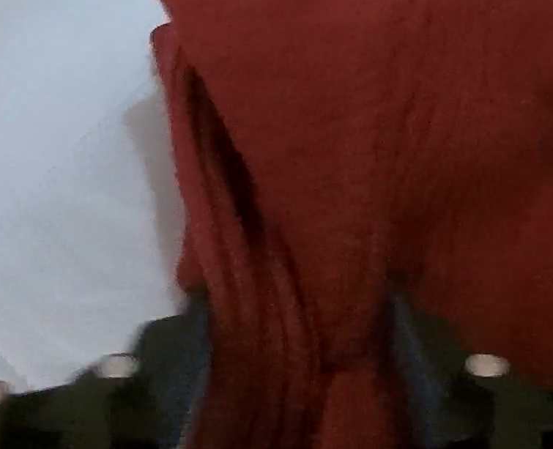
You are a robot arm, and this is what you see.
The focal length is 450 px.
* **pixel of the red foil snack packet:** Not found.
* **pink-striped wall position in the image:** No pink-striped wall in view.
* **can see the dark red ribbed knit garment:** True.
